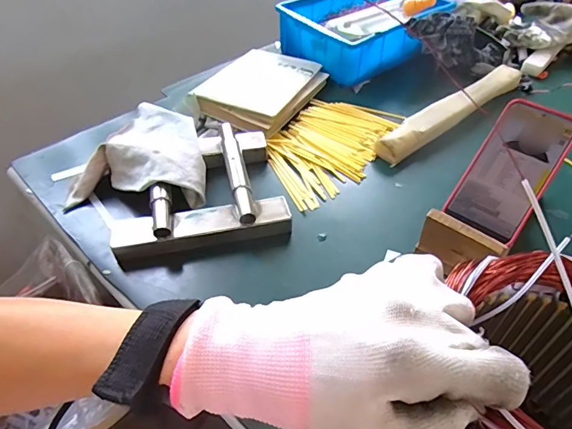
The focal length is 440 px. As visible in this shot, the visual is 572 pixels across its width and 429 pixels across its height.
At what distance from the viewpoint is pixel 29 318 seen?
0.23m

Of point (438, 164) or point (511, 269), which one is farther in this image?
point (438, 164)

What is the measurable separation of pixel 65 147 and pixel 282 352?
0.53 m

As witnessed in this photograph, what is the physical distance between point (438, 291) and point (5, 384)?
8.75 inches

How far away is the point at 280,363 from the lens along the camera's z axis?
0.19 meters

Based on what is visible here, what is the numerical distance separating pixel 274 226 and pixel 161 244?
12.5 cm

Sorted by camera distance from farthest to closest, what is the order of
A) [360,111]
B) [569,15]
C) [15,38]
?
[15,38]
[569,15]
[360,111]

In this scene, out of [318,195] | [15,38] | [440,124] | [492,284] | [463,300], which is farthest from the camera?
[15,38]

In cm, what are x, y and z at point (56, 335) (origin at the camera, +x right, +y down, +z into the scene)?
(-11.4, 6.1, 21.8)

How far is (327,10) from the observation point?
831 millimetres

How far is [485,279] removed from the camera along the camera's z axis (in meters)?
0.25

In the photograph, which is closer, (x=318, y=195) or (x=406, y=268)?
(x=406, y=268)

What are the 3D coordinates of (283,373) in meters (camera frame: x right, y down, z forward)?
(-0.001, 0.069, 0.189)

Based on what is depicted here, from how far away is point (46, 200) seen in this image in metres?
0.54

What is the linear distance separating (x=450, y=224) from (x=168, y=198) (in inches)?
11.97

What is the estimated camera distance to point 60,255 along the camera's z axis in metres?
0.85

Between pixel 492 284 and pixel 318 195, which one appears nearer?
pixel 492 284

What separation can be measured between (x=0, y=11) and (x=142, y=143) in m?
0.59

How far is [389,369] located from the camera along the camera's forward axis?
6.65 inches

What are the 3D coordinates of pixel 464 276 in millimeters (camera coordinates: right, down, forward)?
(106, 37, 257)

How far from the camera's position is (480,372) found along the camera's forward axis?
0.16m

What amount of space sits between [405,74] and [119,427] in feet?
2.81

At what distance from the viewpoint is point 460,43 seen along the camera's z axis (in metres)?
0.77
